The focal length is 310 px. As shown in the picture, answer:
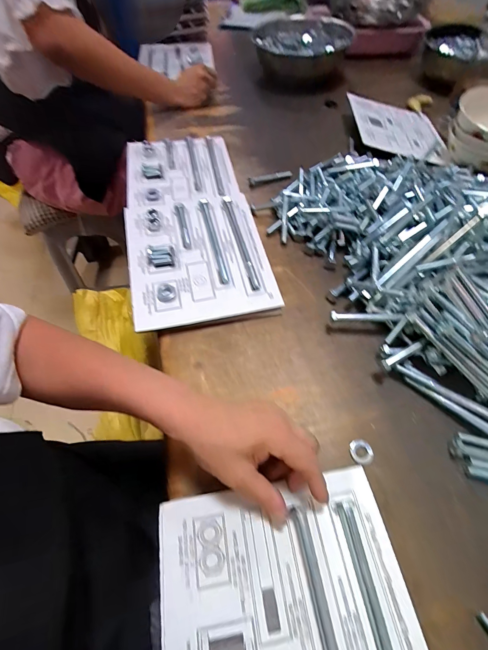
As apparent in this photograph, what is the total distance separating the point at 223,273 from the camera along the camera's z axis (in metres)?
0.431

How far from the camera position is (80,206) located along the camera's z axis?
2.710 ft

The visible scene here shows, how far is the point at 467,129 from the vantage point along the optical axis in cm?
55.7

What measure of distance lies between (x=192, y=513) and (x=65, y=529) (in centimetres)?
10.4

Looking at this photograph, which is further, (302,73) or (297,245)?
(302,73)

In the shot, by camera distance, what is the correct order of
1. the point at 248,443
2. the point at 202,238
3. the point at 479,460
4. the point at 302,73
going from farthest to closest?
1. the point at 302,73
2. the point at 202,238
3. the point at 479,460
4. the point at 248,443

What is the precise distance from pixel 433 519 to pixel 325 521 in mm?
111

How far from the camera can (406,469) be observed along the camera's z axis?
322 mm

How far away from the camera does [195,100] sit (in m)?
0.743

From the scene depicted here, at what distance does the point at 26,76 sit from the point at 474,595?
992 mm

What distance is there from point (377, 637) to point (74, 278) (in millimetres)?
1212

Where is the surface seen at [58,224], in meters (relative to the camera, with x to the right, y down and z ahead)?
(-0.547, -0.296, 0.925)

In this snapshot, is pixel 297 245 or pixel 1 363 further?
pixel 297 245

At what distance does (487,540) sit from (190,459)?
286 mm

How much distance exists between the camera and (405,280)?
1.343ft

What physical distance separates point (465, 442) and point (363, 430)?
0.337 ft

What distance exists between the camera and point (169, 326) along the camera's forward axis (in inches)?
15.48

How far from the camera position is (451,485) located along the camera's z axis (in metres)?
0.311

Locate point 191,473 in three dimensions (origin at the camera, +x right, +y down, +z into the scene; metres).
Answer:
(-0.054, 0.152, 0.322)

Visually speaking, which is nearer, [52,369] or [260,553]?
[260,553]

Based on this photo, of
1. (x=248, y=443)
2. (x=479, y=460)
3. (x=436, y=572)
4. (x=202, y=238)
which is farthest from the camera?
(x=202, y=238)

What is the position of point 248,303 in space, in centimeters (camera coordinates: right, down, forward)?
(0.6, -2.8, 41.4)

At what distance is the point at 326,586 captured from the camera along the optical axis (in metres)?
0.252
